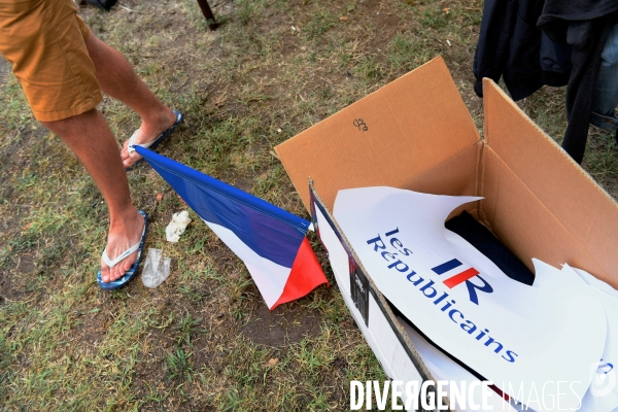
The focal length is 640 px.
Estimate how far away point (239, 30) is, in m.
2.42
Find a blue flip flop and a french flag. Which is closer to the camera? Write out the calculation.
Blue flip flop: pixel (123, 256), depth ~ 180.7 cm
French flag: pixel (248, 231), depth ~ 145.1 cm
Comparison: 145.1 < 180.7
Answer: french flag
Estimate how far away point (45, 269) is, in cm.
188.2
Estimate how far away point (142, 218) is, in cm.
190.8
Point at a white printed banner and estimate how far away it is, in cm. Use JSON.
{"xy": [474, 297], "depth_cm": 132.3}
